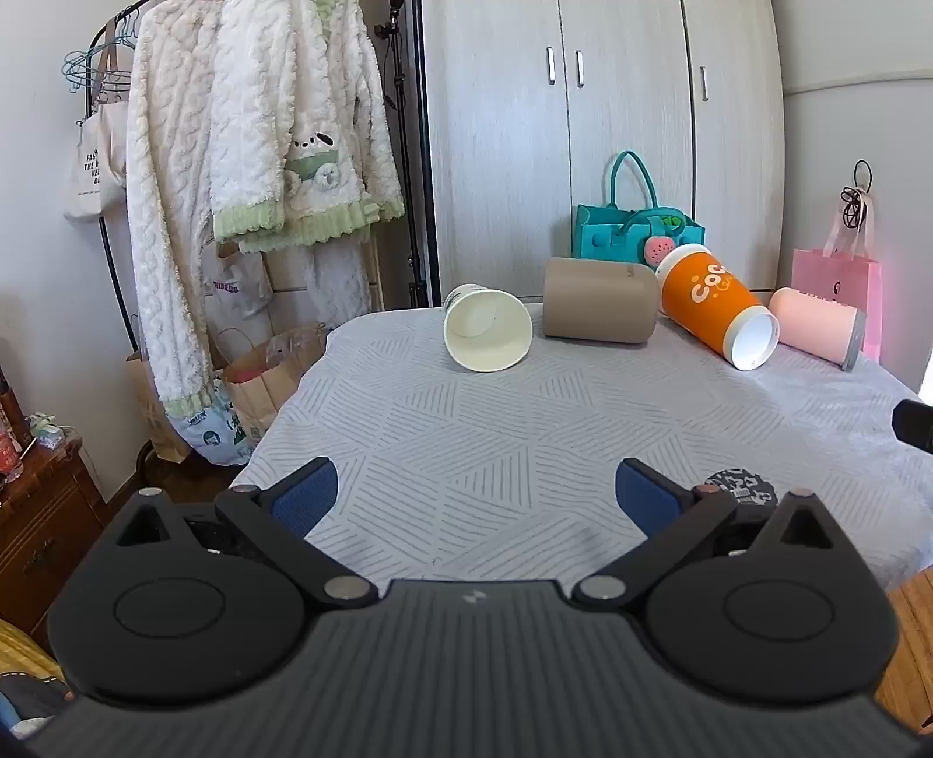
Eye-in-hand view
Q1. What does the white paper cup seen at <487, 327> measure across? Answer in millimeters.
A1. That'd be about 75 mm.

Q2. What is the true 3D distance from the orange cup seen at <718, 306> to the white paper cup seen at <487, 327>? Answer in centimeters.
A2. My estimate is 20.9 cm.

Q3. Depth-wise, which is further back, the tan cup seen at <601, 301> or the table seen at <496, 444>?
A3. The tan cup, I'd say.

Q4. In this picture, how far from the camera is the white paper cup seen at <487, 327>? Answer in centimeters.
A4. The depth is 35.7 cm.

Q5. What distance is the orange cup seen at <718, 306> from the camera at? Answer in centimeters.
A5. 34.5 cm.

